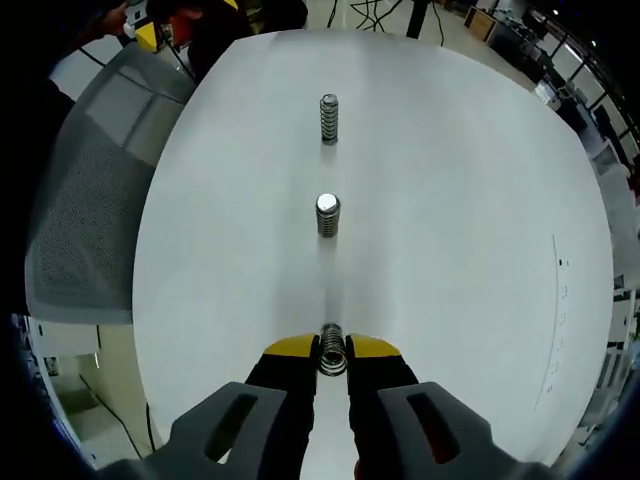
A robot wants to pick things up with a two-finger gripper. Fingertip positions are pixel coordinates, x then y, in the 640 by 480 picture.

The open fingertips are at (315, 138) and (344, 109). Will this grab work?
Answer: Yes

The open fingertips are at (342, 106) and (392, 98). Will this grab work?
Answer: No

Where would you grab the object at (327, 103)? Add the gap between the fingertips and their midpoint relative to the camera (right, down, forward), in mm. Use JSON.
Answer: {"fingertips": [[308, 122], [349, 122]], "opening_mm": 37, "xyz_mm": [1, -110, 169]}

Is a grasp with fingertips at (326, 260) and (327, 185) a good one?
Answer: Yes

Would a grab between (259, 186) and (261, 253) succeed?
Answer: No

